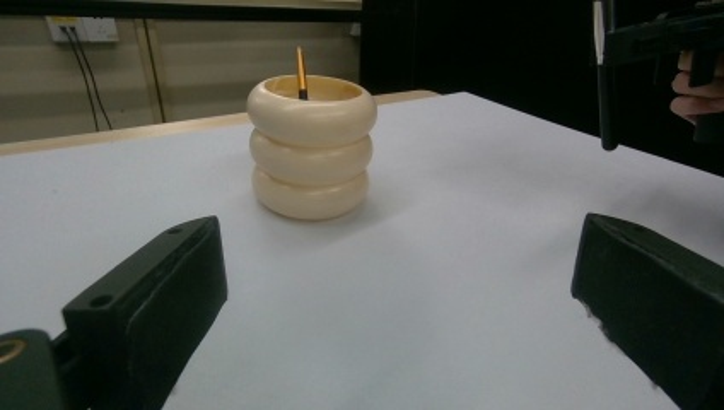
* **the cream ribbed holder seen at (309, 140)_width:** 9.6 centimetres.
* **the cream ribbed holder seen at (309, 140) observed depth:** 26.6 centimetres.
